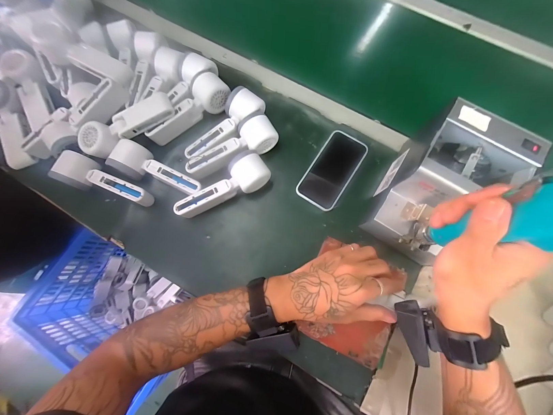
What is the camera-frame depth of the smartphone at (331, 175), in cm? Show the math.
Opposite edges: (353, 137), (311, 203)
Actual size across the line of sight ≈ 14.3 cm
Size in the image = √((353 - 311)² + (203 - 137)²) = 78 px
Focal length ≈ 240 px
Distance = focal length × actual size / size in the image = 240 × 14.3 / 78 = 44.0 cm
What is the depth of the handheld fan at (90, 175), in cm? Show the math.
Opposite edges: (55, 161), (153, 202)
Actual size across the line of sight ≈ 18.3 cm
Size in the image = √((153 - 55)² + (202 - 161)²) = 106 px
Distance = focal length × actual size / size in the image = 240 × 18.3 / 106 = 41.4 cm
